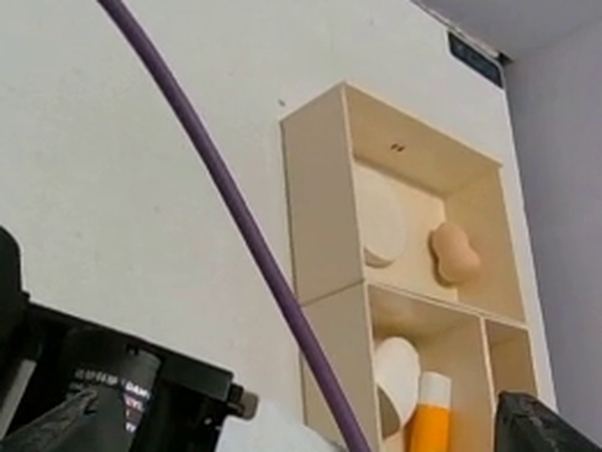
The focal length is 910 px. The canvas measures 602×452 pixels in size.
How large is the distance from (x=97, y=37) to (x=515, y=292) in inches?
16.65

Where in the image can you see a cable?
(297, 320)

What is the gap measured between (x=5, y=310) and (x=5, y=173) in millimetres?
316

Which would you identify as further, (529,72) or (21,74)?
(529,72)

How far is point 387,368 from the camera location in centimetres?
70.5

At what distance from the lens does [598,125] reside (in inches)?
41.60

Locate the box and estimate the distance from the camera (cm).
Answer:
(380,207), 79.9 cm

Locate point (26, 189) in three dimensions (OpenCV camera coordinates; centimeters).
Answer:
(-16.7, -2.2, 56.0)

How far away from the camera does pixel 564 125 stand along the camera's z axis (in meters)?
1.088

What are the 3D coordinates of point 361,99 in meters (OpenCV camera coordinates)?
(0.050, -0.100, 0.737)

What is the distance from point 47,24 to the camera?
618 millimetres

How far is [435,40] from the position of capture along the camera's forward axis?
1008 mm

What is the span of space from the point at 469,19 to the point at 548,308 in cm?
35.4

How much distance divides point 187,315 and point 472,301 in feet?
1.087

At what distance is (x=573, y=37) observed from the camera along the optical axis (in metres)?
1.114

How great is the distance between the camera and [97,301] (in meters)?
0.568

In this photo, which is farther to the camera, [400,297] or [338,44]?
[338,44]

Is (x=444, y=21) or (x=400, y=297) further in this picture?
(x=444, y=21)

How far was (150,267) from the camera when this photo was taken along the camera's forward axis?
0.607m
